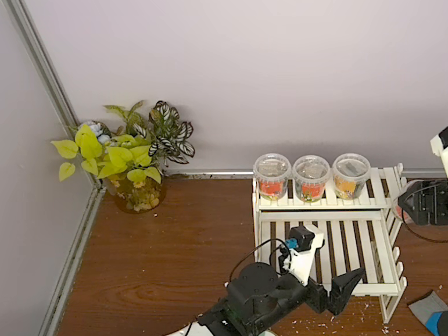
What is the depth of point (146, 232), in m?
1.12
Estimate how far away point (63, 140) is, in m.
0.97
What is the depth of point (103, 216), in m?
1.16
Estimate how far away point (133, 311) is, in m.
0.97
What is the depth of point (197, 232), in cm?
111.9
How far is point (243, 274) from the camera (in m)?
0.60
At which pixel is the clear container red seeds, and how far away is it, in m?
(272, 170), 0.771 m
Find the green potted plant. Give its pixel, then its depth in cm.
(129, 152), 97.5 cm
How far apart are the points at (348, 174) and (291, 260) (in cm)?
21.1
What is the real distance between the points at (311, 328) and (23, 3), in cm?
92.7
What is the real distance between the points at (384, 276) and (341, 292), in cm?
24.4
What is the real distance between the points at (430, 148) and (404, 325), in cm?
45.3
